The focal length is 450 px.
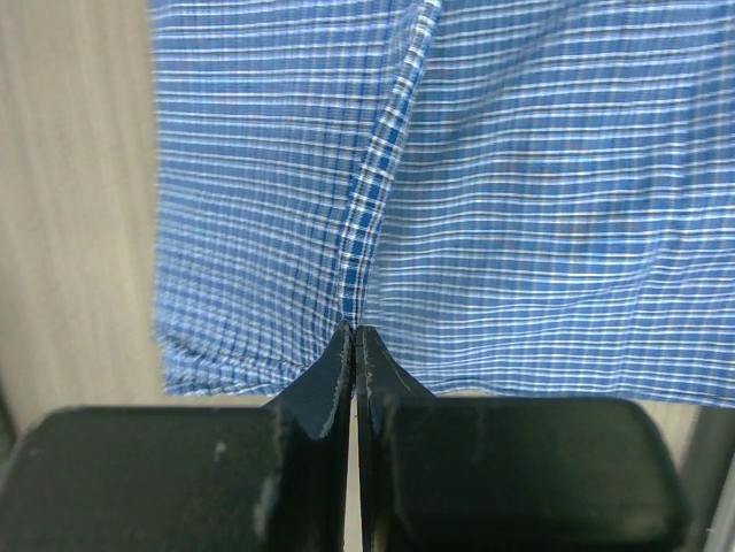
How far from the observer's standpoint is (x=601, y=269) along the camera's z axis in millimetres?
199

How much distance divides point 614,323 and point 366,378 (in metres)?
0.17

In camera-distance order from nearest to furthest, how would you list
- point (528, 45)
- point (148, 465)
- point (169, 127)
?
1. point (148, 465)
2. point (528, 45)
3. point (169, 127)

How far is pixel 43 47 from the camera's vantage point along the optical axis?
239mm

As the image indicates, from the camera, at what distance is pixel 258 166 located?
229 mm

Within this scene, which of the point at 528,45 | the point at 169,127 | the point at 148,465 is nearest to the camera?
the point at 148,465

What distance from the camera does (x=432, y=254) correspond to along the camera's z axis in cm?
22.1

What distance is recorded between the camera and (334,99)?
0.21 m

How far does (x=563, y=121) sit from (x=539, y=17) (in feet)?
0.14

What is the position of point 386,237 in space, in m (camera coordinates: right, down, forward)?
(0.009, -0.020, 0.222)

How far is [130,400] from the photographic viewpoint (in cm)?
30.9

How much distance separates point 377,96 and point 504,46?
0.06 metres

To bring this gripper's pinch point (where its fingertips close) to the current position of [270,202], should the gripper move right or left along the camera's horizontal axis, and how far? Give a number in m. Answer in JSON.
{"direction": "left", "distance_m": 0.047}

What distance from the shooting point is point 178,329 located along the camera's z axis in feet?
0.86

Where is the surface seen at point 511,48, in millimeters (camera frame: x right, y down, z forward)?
(60, -96, 188)

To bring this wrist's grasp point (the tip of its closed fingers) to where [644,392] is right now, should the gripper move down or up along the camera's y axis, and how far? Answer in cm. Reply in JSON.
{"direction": "down", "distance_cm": 3.8}

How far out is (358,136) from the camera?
0.677ft

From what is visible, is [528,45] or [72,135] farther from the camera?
[72,135]

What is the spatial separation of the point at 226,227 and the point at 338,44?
0.350 feet

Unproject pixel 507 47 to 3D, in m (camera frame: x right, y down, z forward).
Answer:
(0.058, -0.097, 0.188)

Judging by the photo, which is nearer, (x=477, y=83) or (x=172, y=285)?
(x=477, y=83)

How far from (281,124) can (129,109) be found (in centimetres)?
8.9

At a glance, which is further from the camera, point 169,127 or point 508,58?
point 169,127

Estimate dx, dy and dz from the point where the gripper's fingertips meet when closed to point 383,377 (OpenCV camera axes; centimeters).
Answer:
(0.6, 0.3, -5.1)

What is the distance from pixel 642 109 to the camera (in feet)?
0.60

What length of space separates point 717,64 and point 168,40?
241 millimetres

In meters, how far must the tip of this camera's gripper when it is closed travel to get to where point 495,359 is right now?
0.11
